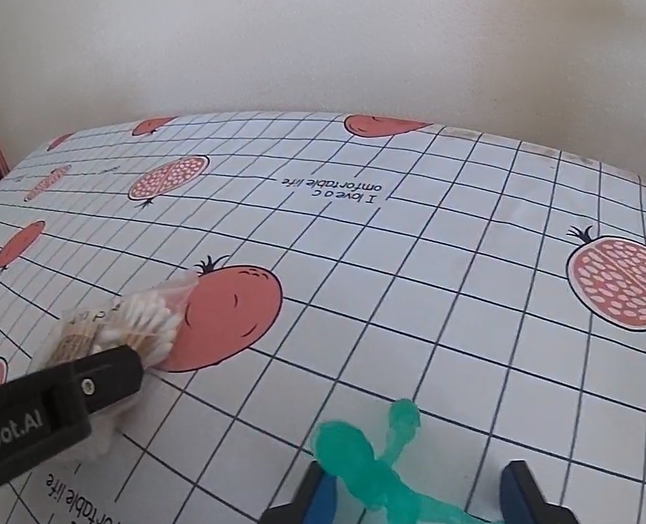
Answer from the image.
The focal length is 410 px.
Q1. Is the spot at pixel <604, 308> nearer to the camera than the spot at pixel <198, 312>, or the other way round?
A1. the spot at pixel <604, 308>

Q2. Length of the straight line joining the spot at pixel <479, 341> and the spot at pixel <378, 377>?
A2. 0.041 m

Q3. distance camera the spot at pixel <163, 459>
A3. 0.133 m

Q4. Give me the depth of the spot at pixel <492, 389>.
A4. 0.129 m

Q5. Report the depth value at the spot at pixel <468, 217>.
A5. 0.204 m

